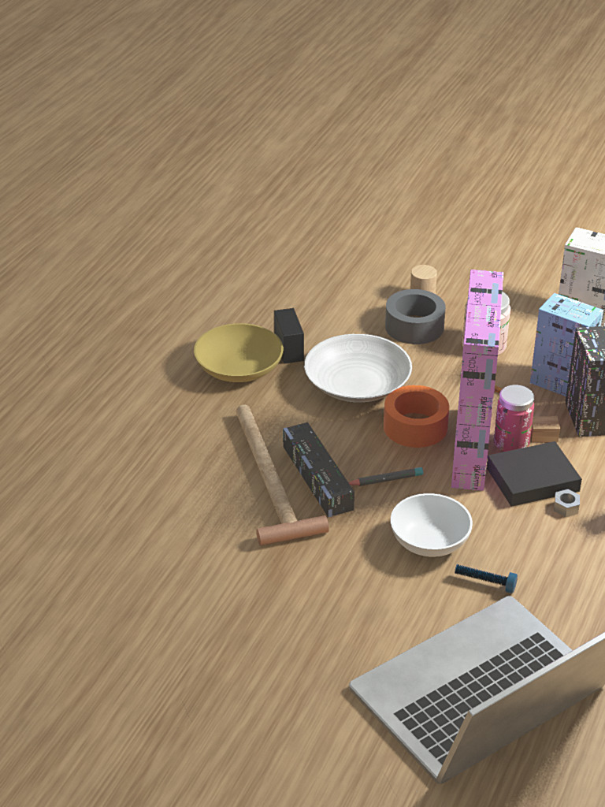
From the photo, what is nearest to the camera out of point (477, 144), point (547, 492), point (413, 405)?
point (547, 492)

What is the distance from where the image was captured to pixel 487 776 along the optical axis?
6.421 feet

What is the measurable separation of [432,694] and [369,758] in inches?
5.28

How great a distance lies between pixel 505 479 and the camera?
7.811 ft

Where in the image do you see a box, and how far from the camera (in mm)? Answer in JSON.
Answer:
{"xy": [289, 335], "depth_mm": 2634}

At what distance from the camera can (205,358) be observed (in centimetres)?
265.8

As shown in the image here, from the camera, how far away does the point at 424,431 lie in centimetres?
246.7

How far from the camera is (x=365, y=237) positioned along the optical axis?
9.867ft

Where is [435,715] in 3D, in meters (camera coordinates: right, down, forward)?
(0.181, 0.425, 2.022)

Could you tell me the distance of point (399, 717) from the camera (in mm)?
2018

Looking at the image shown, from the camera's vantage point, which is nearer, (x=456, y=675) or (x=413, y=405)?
(x=456, y=675)

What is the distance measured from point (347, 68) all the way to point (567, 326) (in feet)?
4.41

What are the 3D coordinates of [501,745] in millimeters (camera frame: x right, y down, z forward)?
(266, 458, 1984)

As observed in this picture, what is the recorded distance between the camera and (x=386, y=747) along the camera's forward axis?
1.99 metres

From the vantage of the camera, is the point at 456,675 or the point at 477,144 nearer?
the point at 456,675

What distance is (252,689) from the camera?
2.07 metres

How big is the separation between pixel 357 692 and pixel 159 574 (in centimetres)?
38.0

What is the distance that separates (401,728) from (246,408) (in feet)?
2.35
